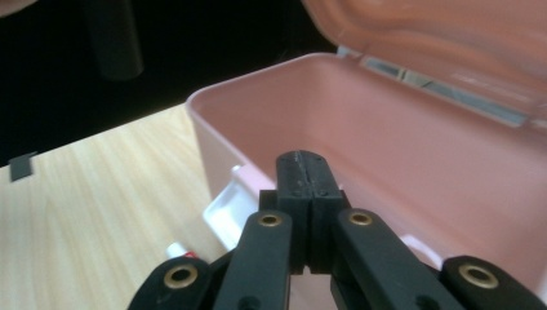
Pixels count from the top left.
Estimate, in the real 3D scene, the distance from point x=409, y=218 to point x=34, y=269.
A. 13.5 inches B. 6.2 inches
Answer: A. 13.5 inches
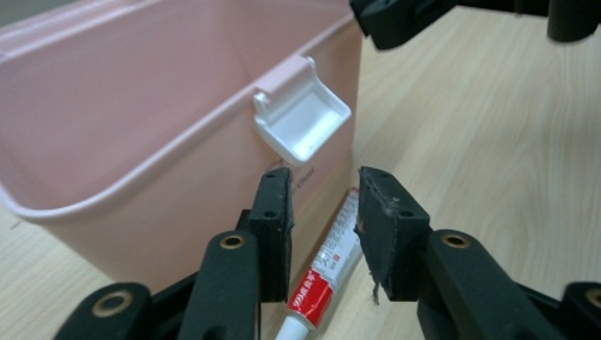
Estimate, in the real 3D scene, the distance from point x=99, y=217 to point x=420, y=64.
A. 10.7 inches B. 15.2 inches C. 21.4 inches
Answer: B. 15.2 inches
